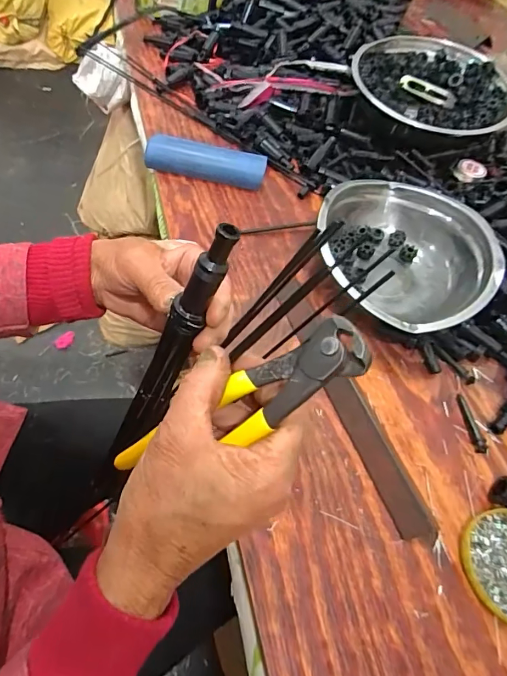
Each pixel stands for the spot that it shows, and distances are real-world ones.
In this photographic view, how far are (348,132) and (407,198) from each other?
15.8 cm

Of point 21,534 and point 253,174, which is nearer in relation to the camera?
point 21,534

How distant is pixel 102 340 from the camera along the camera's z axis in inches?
49.73

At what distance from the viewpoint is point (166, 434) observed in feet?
0.705

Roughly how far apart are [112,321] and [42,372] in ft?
0.832

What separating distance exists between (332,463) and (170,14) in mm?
840

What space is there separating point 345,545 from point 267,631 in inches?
3.58

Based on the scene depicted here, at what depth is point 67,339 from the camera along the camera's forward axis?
121.6 cm

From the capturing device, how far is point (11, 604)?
0.372 m

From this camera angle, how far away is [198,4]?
791mm

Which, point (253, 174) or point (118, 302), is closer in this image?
point (118, 302)

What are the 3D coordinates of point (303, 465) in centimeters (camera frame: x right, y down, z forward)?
(3.6, 11.1, 40.8)

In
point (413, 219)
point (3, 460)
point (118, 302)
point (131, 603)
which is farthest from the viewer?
point (413, 219)

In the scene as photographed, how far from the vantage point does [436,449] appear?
1.477ft

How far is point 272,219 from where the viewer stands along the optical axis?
582 millimetres

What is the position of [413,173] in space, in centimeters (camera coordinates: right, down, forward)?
(20.5, -22.8, 63.6)

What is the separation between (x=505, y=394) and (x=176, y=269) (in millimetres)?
377

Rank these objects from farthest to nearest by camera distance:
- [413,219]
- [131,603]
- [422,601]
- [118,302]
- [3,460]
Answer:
[413,219]
[3,460]
[422,601]
[118,302]
[131,603]

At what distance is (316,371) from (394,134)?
565mm

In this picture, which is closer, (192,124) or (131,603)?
(131,603)

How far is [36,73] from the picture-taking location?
1934 mm

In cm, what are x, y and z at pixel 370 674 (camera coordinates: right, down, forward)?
(7.4, 23.6, 34.1)

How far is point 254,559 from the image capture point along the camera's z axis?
0.357 metres
